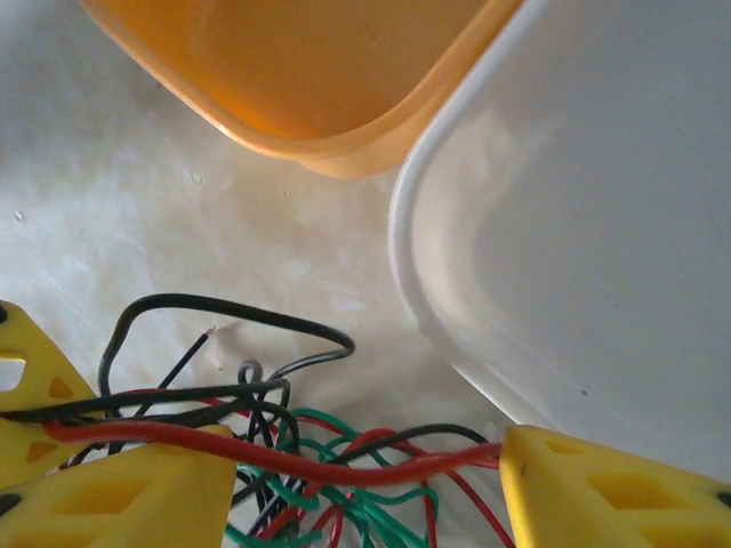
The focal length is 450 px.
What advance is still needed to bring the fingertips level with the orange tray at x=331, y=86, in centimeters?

15.6 centimeters from the fingertips.

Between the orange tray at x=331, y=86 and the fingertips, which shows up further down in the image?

In the image, the fingertips appear further down.

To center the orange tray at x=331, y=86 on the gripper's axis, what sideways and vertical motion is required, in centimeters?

Move the gripper 1.6 centimeters to the left and 6.3 centimeters up.

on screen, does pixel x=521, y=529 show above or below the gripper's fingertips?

In the image, pixel x=521, y=529 is below the gripper's fingertips.

